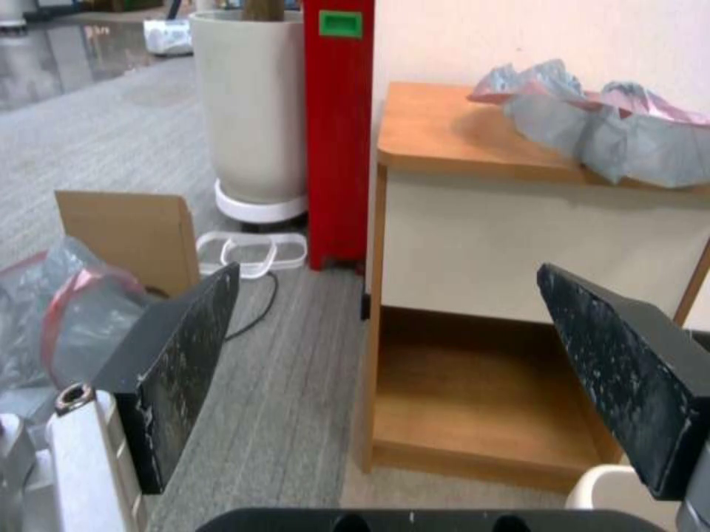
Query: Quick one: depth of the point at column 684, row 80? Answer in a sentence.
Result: The depth is 65.3 cm.
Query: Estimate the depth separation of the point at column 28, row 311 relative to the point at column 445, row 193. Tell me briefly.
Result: 31.3 cm more distance.
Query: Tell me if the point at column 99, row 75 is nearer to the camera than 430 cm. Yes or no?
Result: yes
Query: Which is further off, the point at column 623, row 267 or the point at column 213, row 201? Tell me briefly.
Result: The point at column 213, row 201, by depth.
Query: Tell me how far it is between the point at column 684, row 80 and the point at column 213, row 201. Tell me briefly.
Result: Around 134.3 cm.
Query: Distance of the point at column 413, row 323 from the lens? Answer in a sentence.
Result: I'd say 80.1 cm.
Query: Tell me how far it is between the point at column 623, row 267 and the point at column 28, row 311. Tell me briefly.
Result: Approximately 103.9 cm.
